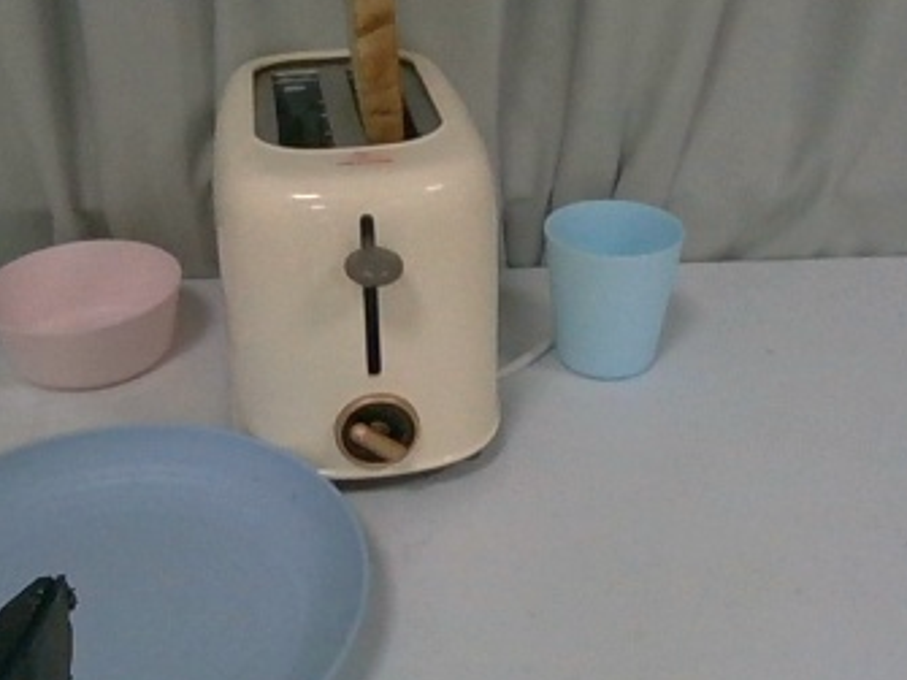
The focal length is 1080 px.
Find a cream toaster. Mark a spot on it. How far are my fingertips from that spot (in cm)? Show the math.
Where the fingertips would meet: pixel (465, 583), depth ≈ 10.0 cm
Cream toaster: pixel (356, 304), depth ≈ 47.7 cm
Forward = object depth − fingertip depth = 47.7 − 10.0 = 37.7 cm
Right of the fingertips ≈ -1.9 cm
Down from the fingertips ≈ -3.8 cm
Total distance = √(forward² + right² + down²) = √(37.7² + (-1.9)² + (-3.8)²) = 37.9 cm
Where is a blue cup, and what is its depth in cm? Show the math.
Pixel: (613, 288)
Opposite edges: (614, 201), (614, 380)
Size in pixels = 380 − 201 = 179 px
Real size ≈ 10.5 cm
Depth = focal length × real size / size in pixels = 1080 × 10.5 / 179 = 63.4 cm
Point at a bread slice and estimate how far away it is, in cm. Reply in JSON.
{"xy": [372, 47], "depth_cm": 51.1}
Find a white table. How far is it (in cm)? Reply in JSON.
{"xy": [732, 572], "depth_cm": 48.1}
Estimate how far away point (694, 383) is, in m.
0.61
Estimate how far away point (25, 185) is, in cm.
68.6
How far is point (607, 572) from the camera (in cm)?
48.2
